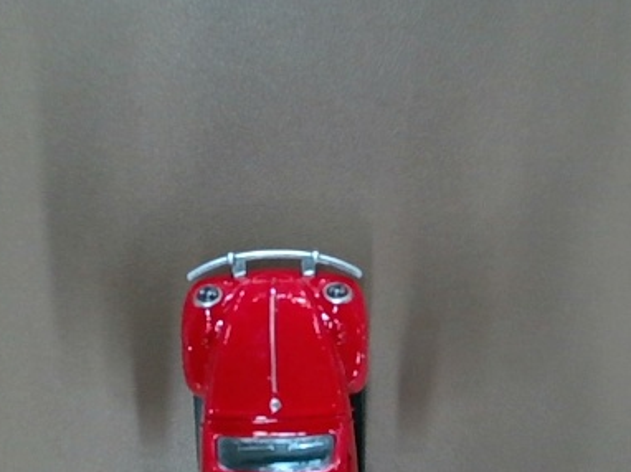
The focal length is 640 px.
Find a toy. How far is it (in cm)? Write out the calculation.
Position in the image: (276, 335)
Opposite edges: (199, 459), (362, 459)
Size in the image = 362 − 199 = 163 px
Physical size ≈ 3.7 cm
Distance from the camera = focal length × physical size / size in the image = 640 × 3.7 / 163 = 14.5 cm
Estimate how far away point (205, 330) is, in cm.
14.4
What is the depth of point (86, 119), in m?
0.159
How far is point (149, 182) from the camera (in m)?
0.162
